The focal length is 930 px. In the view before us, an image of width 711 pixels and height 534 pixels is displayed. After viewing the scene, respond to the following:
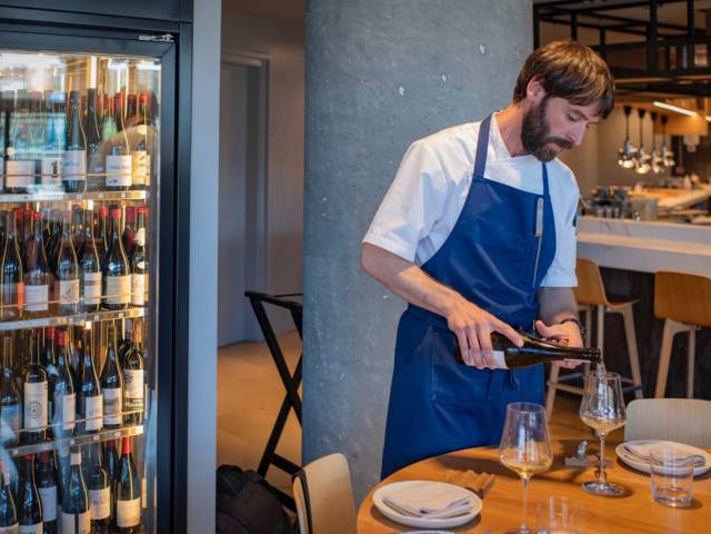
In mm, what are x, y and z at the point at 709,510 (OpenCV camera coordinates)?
(668, 458, 1765)

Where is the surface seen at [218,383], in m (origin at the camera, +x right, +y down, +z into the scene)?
(-0.97, 0.82, 6.54)

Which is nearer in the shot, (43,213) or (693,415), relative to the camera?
(693,415)

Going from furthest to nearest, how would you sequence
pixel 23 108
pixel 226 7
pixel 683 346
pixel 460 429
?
pixel 226 7, pixel 683 346, pixel 23 108, pixel 460 429

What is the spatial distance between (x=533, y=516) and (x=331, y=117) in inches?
74.8

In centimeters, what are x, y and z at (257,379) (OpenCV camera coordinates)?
(-71, 81, 666)

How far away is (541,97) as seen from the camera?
2145 millimetres

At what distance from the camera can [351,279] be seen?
3276mm

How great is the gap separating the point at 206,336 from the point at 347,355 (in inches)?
21.5

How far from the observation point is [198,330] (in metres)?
3.01

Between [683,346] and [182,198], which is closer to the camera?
[182,198]

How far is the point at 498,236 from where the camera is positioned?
7.28 feet

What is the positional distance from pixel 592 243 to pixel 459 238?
3.88 metres

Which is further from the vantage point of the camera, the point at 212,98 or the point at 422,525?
the point at 212,98

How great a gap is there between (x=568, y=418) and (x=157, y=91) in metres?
3.64

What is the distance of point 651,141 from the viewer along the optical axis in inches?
569

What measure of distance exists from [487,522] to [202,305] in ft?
5.07

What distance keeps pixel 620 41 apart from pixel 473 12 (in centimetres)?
756

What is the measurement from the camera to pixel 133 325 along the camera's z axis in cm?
307

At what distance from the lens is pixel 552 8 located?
7.39 m

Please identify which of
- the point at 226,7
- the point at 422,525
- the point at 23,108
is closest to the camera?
the point at 422,525

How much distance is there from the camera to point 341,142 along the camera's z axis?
10.7 ft

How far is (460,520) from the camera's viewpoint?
5.44ft
